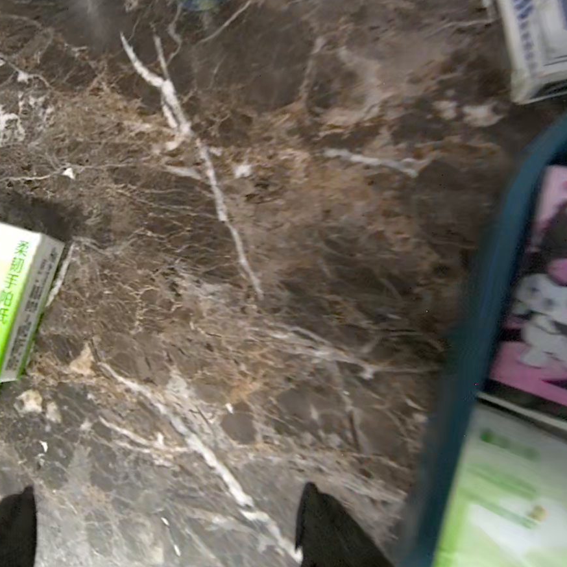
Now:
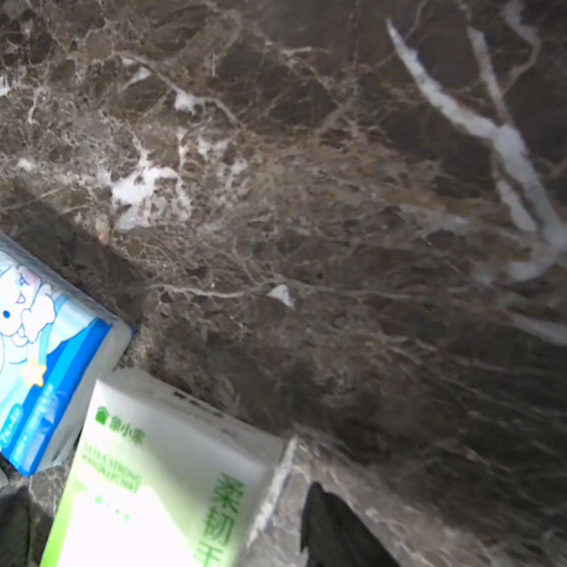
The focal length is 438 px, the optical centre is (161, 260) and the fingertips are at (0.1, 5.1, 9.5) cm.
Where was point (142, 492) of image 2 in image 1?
out of view
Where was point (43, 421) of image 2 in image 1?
out of view
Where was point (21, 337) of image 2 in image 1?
out of view
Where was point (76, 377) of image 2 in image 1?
out of view
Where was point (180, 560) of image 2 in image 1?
out of view
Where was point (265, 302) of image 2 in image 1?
[60, 178]
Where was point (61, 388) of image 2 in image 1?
out of view
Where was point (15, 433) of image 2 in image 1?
out of view
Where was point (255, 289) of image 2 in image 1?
[56, 172]
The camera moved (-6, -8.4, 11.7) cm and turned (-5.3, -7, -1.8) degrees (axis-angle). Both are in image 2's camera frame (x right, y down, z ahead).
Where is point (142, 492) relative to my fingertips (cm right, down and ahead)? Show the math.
In image 1: out of view, so can't triangulate
Estimated depth: about 12.1 cm
Right of the camera: about -0.5 cm
Down from the camera: about 6.0 cm
Offset = (right, down, depth) - fingertips = (-0.5, 6.0, 12.1) - (0.1, 5.1, 9.5) = (-0.6, 0.9, 2.6) cm
Would the fingertips close on that exact spot? no
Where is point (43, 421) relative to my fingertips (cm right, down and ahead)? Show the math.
In image 1: out of view, so can't triangulate
Estimated depth: about 13.9 cm
Right of the camera: about -3.7 cm
Down from the camera: about 4.8 cm
Offset = (right, down, depth) - fingertips = (-3.7, 4.8, 13.9) - (0.1, 5.1, 9.5) = (-3.8, -0.3, 4.4) cm
Would the fingertips close on that exact spot? no
